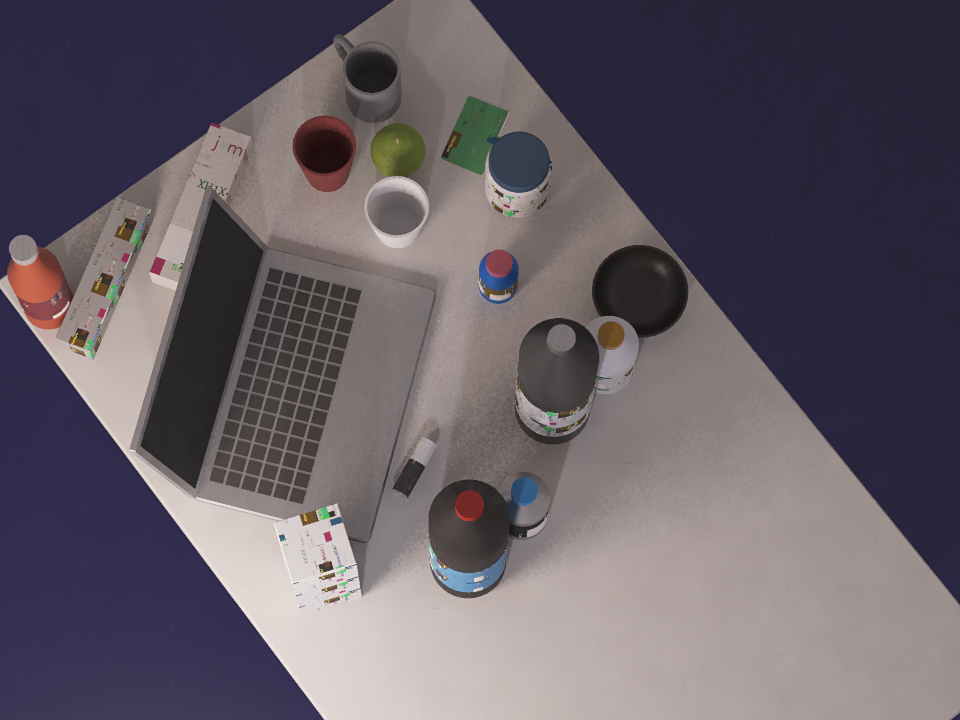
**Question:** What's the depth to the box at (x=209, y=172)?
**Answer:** 11.8 ft

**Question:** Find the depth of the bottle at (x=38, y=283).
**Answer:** 11.3 ft

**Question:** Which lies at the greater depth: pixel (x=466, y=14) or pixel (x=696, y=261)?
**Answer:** Pixel (x=696, y=261)

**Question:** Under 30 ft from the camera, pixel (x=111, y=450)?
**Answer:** Yes

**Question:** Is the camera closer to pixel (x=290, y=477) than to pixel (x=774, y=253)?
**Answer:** Yes

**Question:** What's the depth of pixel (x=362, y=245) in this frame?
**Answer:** 11.9 ft

